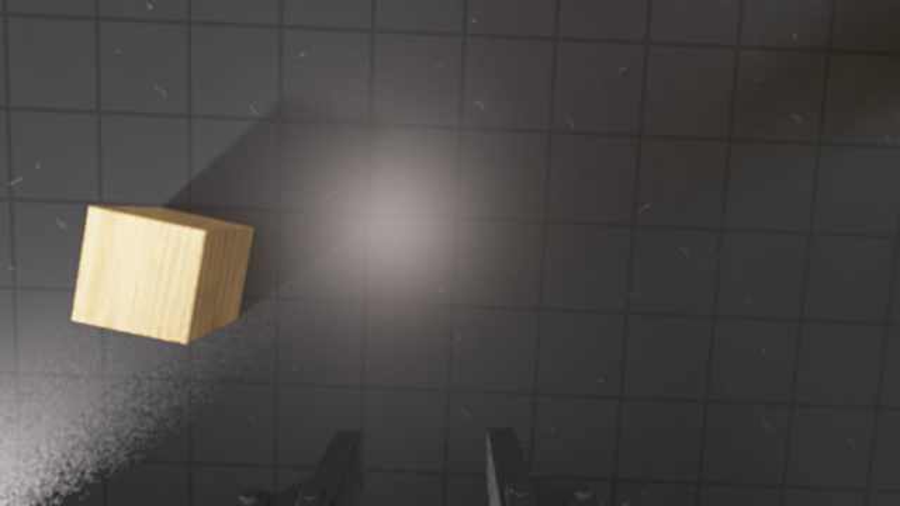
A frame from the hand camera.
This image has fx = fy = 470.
- need to line the fingers up with the block at pixel <161, 271>, which way, left or right?
- left
- how far the point at <224, 146> from gripper fingers
- 20.4 cm
- Please estimate how far the block at pixel <161, 271> lies ahead of the gripper tips along its pointing axis.
- 6.9 cm
- Estimate depth: the point at <123, 163>.
- 26.3 cm
- In the direction the fingers point, how far is the point at <335, 7> ahead of the jaws?
- 12.7 cm
